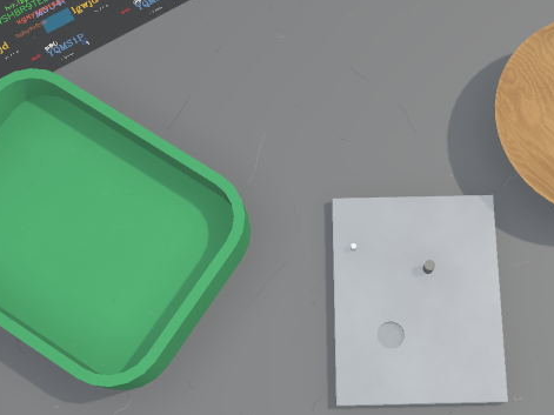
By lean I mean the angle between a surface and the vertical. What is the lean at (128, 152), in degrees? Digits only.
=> 90
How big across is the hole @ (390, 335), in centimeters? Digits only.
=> 2
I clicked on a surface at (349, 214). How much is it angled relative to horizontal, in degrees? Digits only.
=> 0
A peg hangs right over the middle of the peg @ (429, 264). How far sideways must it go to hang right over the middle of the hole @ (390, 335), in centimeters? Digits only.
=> 6
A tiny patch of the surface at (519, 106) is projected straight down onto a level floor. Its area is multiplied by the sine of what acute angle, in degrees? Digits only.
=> 52
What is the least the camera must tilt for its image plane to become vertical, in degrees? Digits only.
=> 71
